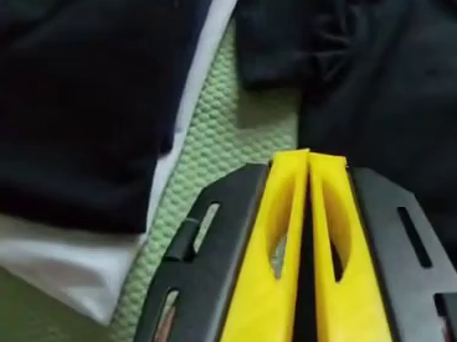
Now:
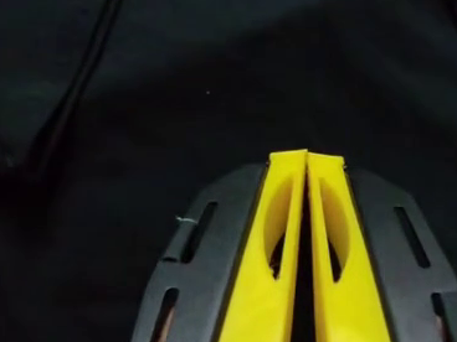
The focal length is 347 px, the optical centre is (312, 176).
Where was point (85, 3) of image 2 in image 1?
[436, 38]
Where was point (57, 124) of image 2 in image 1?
[440, 100]
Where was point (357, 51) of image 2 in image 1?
out of view
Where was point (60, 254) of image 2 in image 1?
[434, 173]
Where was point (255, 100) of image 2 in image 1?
out of view
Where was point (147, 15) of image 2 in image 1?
out of view
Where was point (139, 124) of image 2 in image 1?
out of view
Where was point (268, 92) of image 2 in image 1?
out of view
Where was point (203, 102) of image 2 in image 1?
out of view
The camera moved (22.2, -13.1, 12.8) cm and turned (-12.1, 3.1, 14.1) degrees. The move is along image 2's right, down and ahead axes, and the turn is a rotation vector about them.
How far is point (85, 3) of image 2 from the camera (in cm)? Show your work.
Match in image 1: (436, 38)
Lens distortion: too large to triangulate
Depth by eye ≈ 18.7 cm
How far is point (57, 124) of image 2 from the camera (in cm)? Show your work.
Match in image 1: (440, 100)
Lens distortion: too large to triangulate
Depth by eye ≈ 16.6 cm
